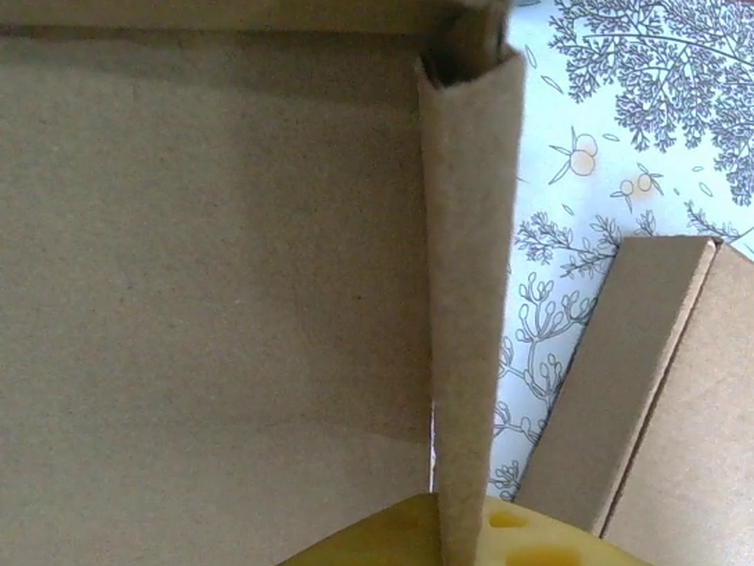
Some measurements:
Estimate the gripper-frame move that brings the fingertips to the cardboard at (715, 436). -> Right: 3.5 inches, down: 1.6 inches, forward: 3.0 inches.
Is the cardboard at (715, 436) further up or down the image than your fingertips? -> Up.
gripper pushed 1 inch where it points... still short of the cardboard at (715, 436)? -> Yes.
